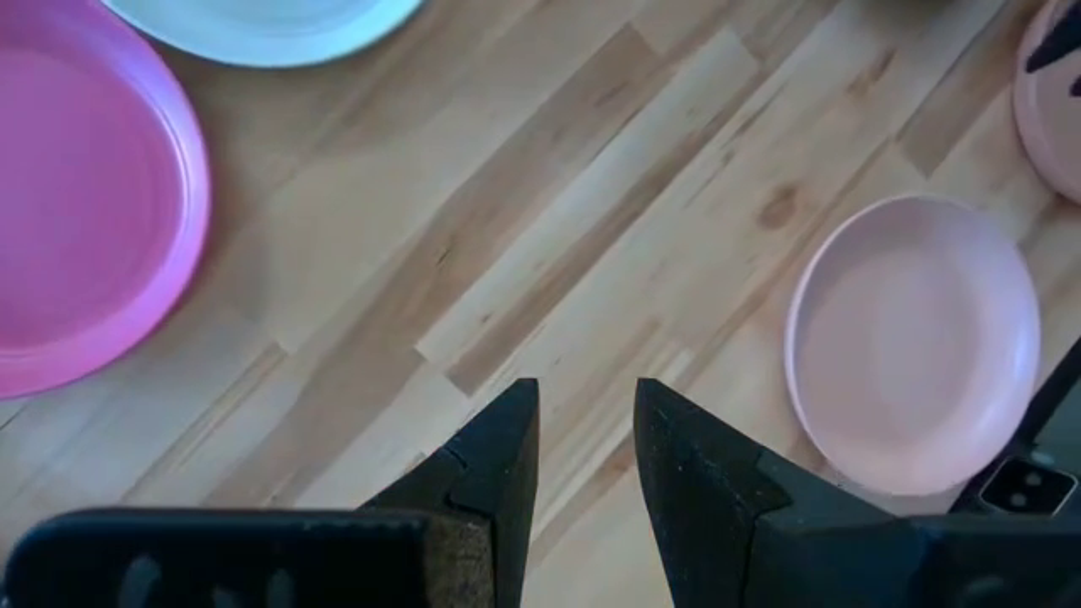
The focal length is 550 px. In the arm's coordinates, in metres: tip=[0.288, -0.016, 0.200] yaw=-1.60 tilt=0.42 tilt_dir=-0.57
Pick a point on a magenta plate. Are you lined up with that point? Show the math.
Magenta plate: at (103, 152)
Going straight down, the gripper lands at: (480, 345)
Offset right in the picture ≈ -0.188 m
Offset up in the picture ≈ 0.100 m
Picture right, in the arm's axes = (cos(yaw), sin(yaw)) = (cos(-1.60), sin(-1.60)) = (-0.029, -1.000)
Picture up, in the arm's axes = (-sin(yaw), cos(yaw)) = (1.000, -0.029)
Move = offset right · picture right + offset up · picture up = -0.188 · (-0.029, -1.000) + 0.100 · (1.000, -0.029) = (0.105, 0.185) m
Target = tip + move = (0.288, -0.016) + (0.105, 0.185) = (0.393, 0.169) m
Distance to move = √(0.105² + 0.185²) = 0.213 m
Lined up (within 0.02 m)? 0.213 ≥ 0.02, so no
